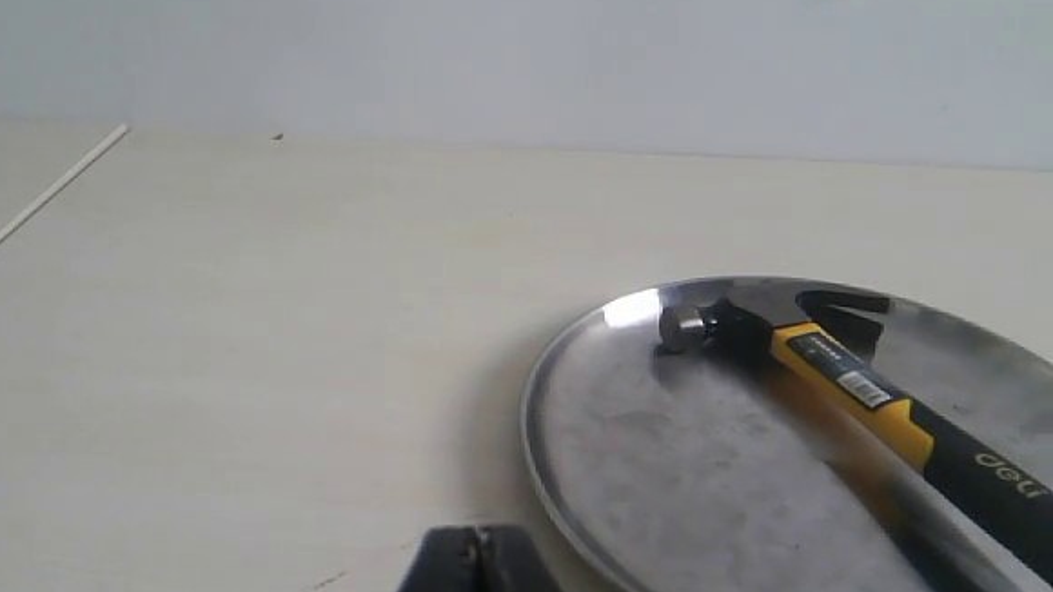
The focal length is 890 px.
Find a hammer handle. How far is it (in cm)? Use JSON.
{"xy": [999, 494], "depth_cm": 33.3}
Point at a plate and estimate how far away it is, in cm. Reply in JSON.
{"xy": [687, 483], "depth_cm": 37.8}
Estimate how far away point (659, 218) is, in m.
0.588
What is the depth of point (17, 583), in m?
0.338
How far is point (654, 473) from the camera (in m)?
0.383
